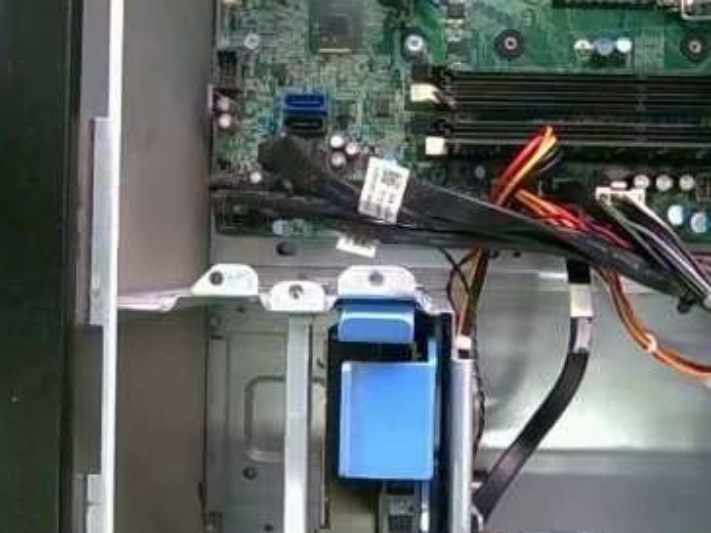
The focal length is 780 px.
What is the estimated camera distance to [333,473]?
18.0 centimetres

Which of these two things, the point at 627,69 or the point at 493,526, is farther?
the point at 493,526

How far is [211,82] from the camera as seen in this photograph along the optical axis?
0.309m

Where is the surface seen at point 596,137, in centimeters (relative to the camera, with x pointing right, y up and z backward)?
(9.5, 5.1, -29.8)

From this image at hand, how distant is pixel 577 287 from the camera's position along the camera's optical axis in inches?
10.39

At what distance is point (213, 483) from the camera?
1.092 ft

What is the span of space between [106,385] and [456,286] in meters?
0.139

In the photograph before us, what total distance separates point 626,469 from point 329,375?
198mm

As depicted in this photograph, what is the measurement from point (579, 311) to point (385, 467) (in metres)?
0.116

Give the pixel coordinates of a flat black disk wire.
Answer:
[547, 409]

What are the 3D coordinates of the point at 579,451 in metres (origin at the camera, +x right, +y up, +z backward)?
(0.095, -0.079, -0.325)

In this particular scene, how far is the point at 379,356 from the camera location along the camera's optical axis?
0.178 meters

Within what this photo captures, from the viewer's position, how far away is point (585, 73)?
0.303 m

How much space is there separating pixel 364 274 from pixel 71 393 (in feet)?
0.219

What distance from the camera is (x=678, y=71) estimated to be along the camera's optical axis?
0.302m

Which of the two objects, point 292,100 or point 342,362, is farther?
point 292,100

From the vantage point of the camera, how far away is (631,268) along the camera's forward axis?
0.251 m

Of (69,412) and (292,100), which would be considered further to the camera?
(292,100)
